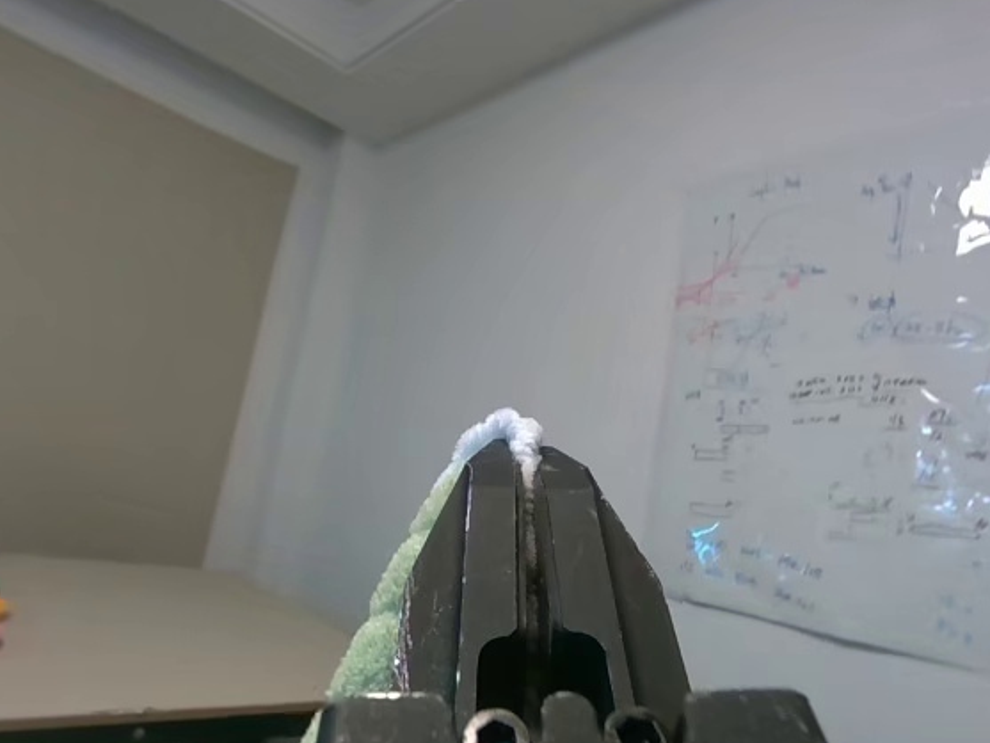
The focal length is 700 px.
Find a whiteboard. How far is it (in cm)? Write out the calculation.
Pixel: (839, 475)
Edges: (833, 151), (833, 633)
Apparent span = 633 − 151 = 482 px
Physical span ≈ 90.1 cm
Depth = focal length × physical span / apparent span = 700 × 90.1 / 482 = 130.9 cm
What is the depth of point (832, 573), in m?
1.207
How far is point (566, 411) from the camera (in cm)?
170.1
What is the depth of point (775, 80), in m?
1.463
